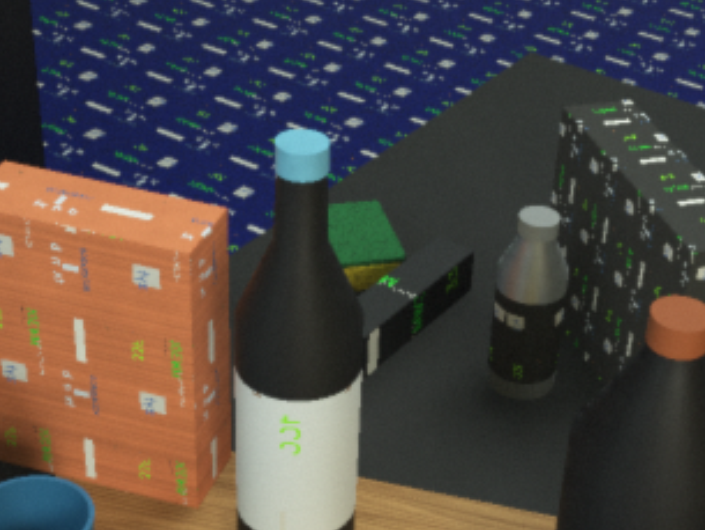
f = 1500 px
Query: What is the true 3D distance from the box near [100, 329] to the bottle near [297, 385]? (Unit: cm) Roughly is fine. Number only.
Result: 16
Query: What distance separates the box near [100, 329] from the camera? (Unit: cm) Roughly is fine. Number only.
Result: 97
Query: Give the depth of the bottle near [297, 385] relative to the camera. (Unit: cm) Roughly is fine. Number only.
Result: 88
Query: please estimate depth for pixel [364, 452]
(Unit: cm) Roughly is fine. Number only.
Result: 108
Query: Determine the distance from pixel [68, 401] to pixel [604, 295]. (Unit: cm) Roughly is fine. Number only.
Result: 40
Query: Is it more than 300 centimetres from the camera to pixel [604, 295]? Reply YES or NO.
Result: NO
